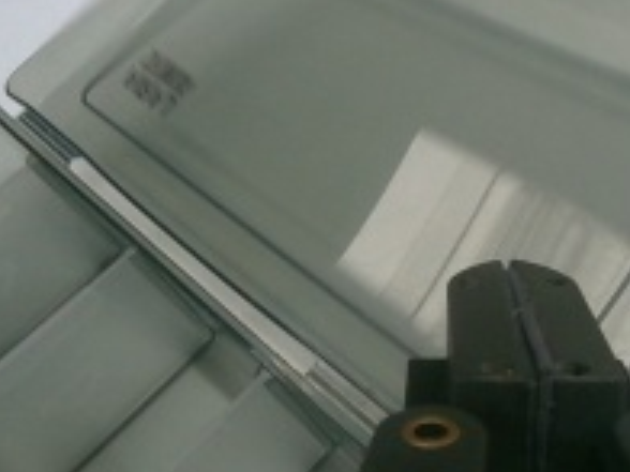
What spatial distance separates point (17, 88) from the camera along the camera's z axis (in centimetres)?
29.4

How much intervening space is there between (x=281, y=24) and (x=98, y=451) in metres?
0.16

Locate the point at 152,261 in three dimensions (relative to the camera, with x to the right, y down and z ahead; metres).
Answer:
(-0.035, 0.006, 0.166)

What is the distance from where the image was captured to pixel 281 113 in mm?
238

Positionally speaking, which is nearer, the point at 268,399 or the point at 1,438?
the point at 268,399

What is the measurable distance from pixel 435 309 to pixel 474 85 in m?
0.08

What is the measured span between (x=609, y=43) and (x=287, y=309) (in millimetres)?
130

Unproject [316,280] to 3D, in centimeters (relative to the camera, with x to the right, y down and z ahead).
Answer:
(0.1, 1.3, 19.5)

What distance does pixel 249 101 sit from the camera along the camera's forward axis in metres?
0.25

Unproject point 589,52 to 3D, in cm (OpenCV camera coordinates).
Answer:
(8.6, -5.8, 21.3)

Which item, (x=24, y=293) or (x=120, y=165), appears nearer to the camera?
(x=24, y=293)

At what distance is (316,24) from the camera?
262 millimetres

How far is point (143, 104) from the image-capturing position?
0.26 meters

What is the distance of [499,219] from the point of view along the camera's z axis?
0.19 metres

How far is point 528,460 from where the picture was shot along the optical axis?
7.3 centimetres

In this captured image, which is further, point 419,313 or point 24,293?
point 24,293

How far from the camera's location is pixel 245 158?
0.23m

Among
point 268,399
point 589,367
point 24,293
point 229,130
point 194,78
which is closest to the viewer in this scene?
point 589,367

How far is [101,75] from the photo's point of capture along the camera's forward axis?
0.28 metres

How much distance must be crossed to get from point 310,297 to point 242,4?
139 mm

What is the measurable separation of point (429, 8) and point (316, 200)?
0.09 metres

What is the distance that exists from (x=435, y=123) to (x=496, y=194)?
0.04m

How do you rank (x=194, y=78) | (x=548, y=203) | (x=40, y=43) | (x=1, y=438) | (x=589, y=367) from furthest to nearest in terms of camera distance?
(x=40, y=43), (x=194, y=78), (x=548, y=203), (x=1, y=438), (x=589, y=367)
